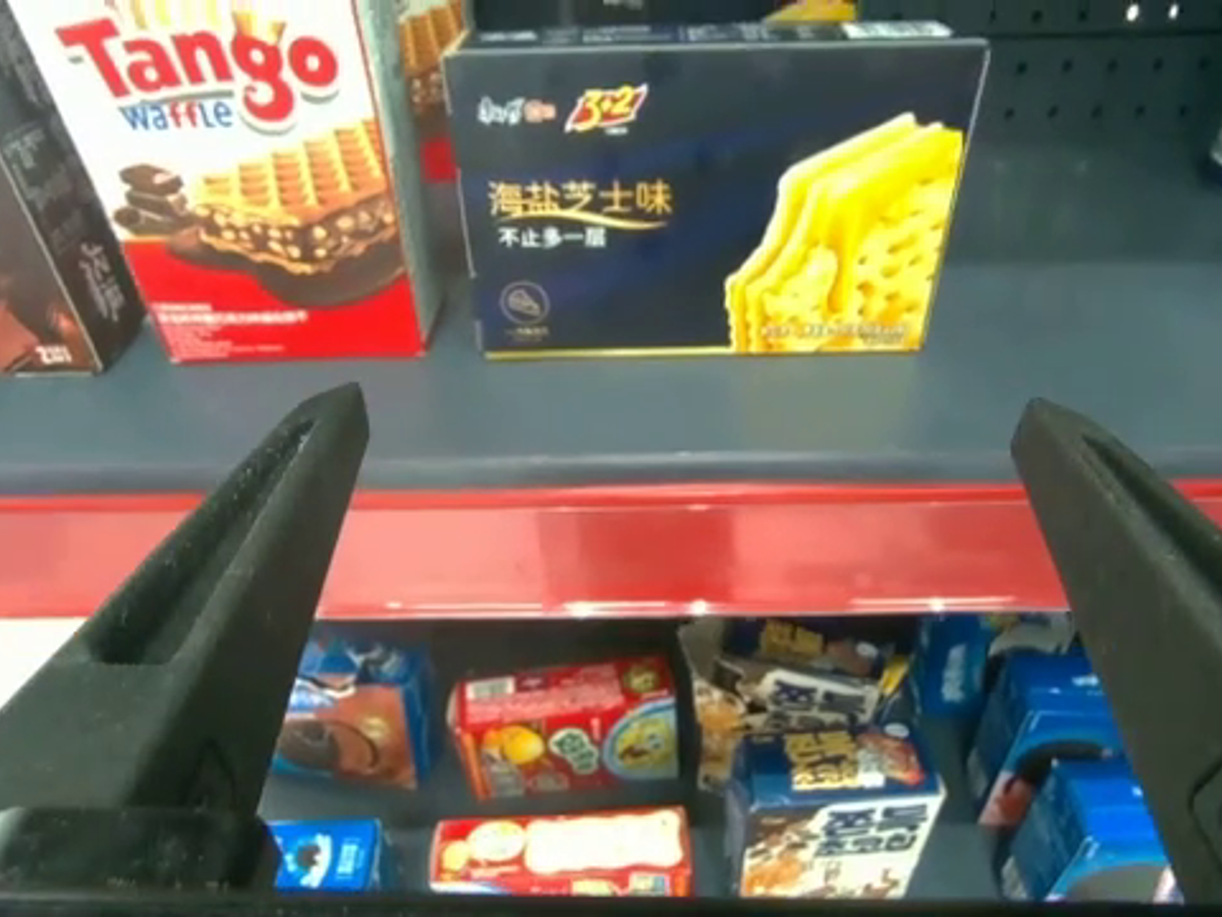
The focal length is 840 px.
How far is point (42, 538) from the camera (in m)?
0.24
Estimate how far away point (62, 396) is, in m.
0.27
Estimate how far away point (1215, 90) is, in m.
0.45
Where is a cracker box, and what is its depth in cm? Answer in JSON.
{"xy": [716, 189], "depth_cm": 26.5}
